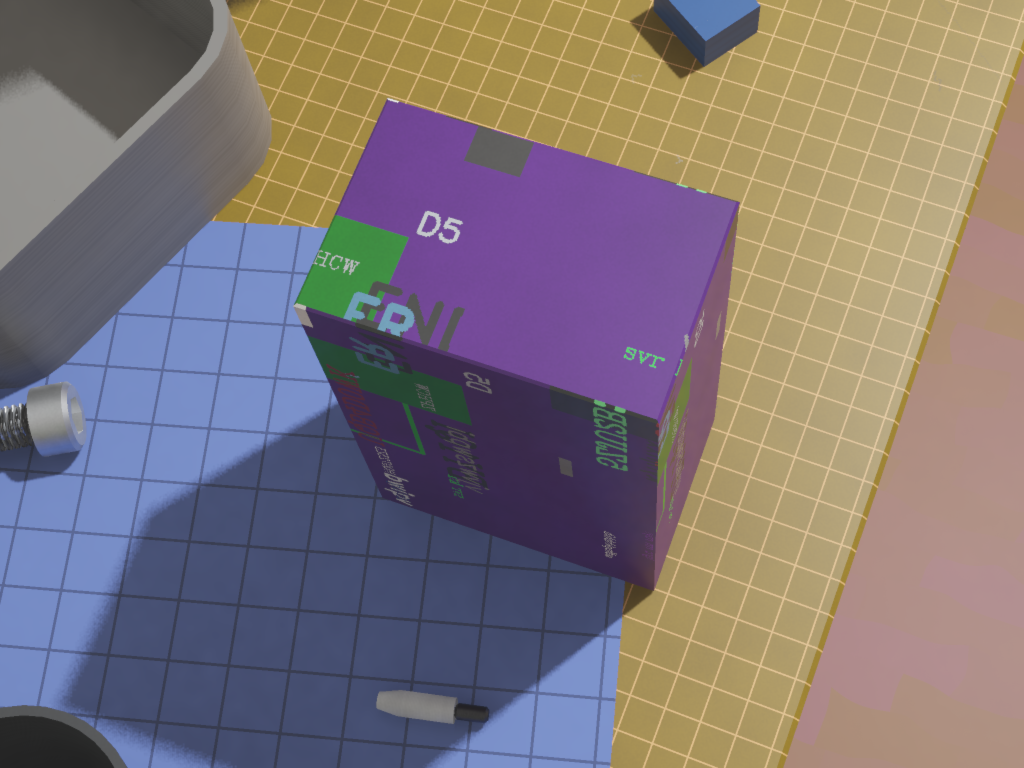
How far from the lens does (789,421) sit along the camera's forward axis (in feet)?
1.931

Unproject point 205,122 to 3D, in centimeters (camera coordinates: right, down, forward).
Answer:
(-10.7, -9.1, 58.8)

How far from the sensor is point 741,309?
605 millimetres

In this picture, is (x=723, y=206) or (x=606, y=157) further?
(x=606, y=157)

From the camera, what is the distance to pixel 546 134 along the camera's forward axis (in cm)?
63.7

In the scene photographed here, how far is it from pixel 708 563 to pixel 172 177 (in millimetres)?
229

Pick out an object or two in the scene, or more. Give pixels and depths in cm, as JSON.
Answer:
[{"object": "box", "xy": [524, 336], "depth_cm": 42.7}]

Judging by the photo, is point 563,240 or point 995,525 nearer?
point 563,240

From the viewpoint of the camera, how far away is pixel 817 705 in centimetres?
125.2

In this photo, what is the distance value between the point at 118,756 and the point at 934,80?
380 mm

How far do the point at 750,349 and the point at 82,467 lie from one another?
240 millimetres

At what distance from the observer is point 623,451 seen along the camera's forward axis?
446 mm

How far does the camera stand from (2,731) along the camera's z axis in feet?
1.641

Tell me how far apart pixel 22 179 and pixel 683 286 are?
1.039ft

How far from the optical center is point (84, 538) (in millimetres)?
590

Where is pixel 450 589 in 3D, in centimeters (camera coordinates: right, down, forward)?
(-2.1, 7.0, 57.5)

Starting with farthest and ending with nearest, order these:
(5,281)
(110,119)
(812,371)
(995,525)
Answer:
(995,525), (110,119), (812,371), (5,281)

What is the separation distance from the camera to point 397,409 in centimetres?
48.5
